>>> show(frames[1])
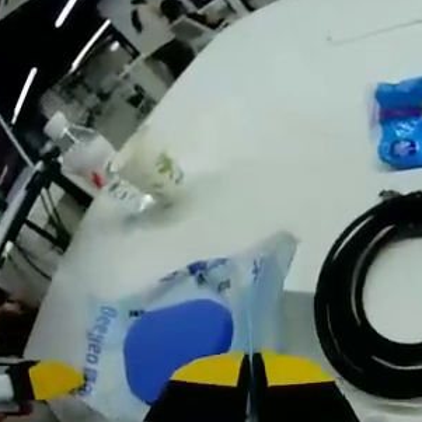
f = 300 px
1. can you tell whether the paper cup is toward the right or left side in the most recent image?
Left.
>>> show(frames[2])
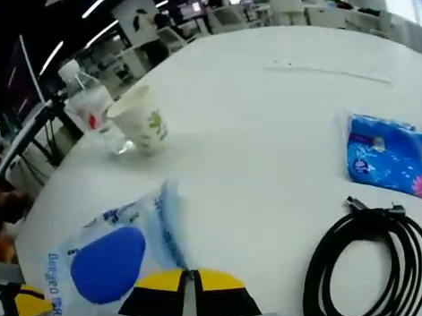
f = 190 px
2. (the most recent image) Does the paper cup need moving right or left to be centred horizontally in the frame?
Right.
